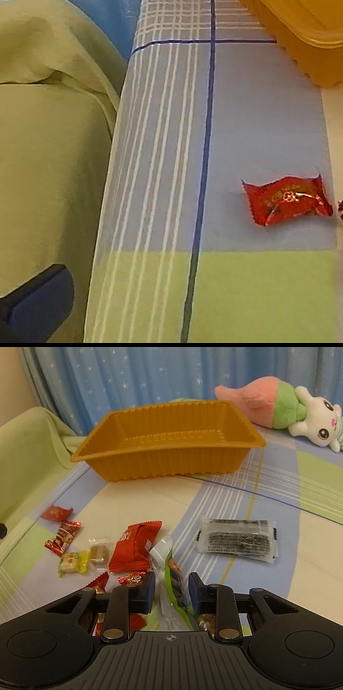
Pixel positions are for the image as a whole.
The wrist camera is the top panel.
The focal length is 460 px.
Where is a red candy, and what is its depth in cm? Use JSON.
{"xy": [286, 200], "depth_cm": 24.0}
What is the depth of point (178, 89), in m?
0.321
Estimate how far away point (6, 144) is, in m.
0.762
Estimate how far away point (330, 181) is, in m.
0.267
